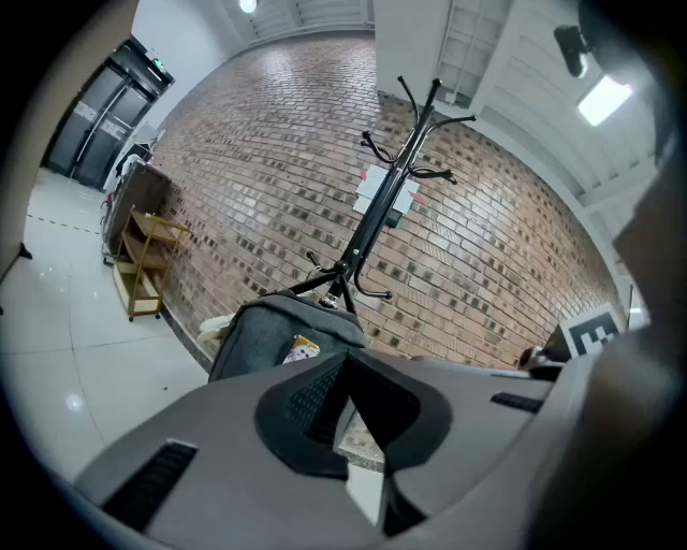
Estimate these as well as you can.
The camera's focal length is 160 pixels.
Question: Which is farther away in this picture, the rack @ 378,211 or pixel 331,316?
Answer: The rack @ 378,211

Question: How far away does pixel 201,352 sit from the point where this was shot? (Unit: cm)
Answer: 80.5 cm

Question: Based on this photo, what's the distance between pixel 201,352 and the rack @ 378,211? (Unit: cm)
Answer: 131.4 cm

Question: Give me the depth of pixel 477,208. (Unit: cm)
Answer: 72.2 cm

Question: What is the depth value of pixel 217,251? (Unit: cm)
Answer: 87.1 cm

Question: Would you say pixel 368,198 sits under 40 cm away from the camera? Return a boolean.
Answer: False

